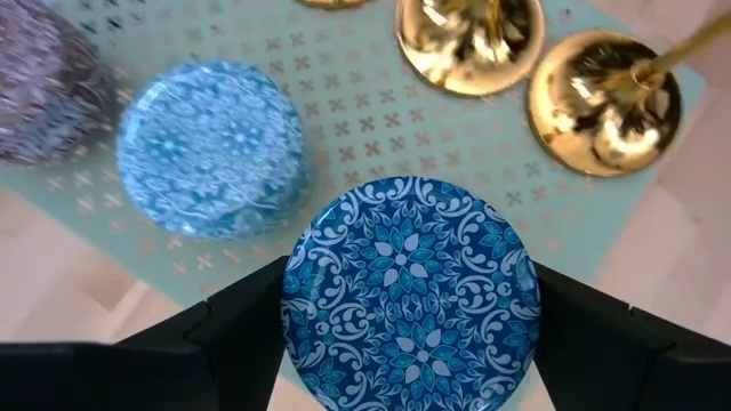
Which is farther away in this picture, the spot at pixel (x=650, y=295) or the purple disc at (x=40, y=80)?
the spot at pixel (x=650, y=295)

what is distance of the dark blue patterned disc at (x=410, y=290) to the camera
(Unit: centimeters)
8.6 centimeters

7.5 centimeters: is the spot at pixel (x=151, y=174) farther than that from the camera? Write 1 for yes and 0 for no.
1

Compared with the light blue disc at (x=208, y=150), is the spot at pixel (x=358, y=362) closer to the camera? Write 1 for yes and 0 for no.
1

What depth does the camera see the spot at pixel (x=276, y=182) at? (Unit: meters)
0.122 meters

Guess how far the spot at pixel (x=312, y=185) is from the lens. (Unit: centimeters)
16.1 centimeters

